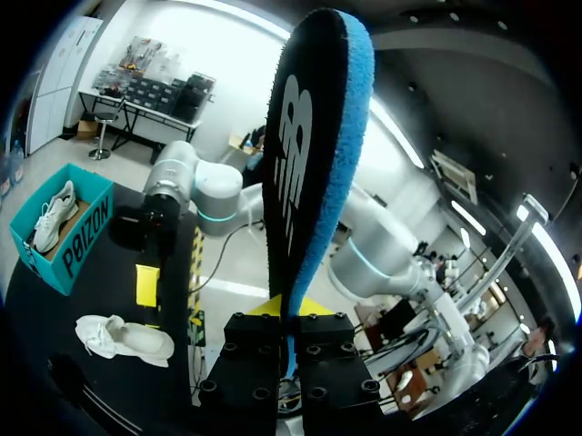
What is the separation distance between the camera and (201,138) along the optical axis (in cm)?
251.3

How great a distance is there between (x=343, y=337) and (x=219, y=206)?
0.36 m

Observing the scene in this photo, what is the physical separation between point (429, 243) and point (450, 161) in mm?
4786

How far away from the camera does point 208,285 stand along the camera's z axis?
1.45 m

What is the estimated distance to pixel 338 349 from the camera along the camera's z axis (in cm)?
6.7

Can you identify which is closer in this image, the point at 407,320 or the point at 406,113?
the point at 407,320

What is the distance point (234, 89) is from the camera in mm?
2200

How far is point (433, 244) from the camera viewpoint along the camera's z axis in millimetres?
5870

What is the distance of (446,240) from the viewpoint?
17.937ft

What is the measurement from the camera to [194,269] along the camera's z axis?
4.802 feet

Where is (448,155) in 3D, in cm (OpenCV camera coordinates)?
(323.6, -138.4, 278.6)

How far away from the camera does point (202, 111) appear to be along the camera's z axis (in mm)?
2190

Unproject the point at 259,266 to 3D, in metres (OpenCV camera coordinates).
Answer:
(-0.346, 0.473, 2.022)

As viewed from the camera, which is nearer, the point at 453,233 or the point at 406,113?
the point at 406,113

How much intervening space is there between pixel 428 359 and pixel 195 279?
210.5 centimetres

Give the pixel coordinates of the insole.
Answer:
(310,163)

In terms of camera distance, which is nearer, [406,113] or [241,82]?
[241,82]

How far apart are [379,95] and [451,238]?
19.787 ft
